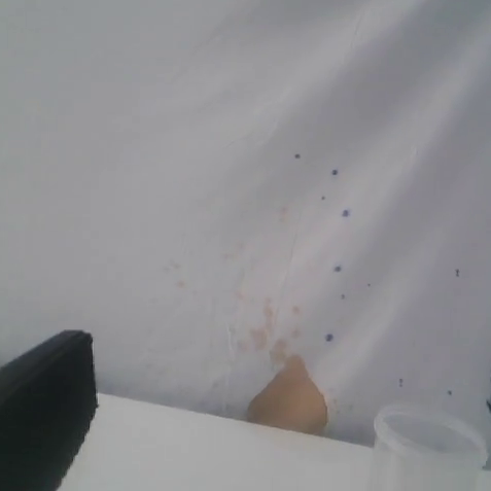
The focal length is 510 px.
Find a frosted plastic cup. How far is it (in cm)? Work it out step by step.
Location: (427, 453)
Edge pixels: (374, 449), (486, 449)
Span in the image = 486 − 374 = 112 px
Physical span ≈ 11.0 cm
Depth = focal length × physical span ÷ span in the image = 510 × 11.0 ÷ 112 = 50.1 cm
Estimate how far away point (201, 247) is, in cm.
76.5
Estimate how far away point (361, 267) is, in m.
0.767
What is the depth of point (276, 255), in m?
0.768
